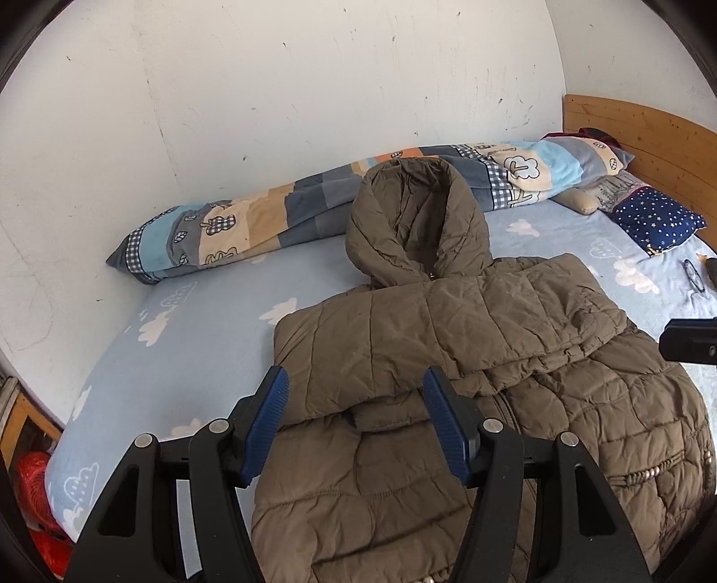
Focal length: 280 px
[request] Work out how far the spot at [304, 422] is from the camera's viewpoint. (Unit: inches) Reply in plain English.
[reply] The camera is separated from the spot at [304, 422] by 10.5 inches.
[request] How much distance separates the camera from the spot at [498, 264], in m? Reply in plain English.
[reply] Looking through the camera, the spot at [498, 264] is about 0.429 metres away.
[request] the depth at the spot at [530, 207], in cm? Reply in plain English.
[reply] Seen from the camera, the spot at [530, 207] lies at a depth of 66.4 centimetres.
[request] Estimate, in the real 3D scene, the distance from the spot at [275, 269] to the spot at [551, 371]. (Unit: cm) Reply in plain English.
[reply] The straight-line distance between the spot at [275, 269] and the spot at [551, 371] is 60.2 centimetres.
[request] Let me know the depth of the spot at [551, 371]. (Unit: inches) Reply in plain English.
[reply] The spot at [551, 371] appears at a camera distance of 9.5 inches.
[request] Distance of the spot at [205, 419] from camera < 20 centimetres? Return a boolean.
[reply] False
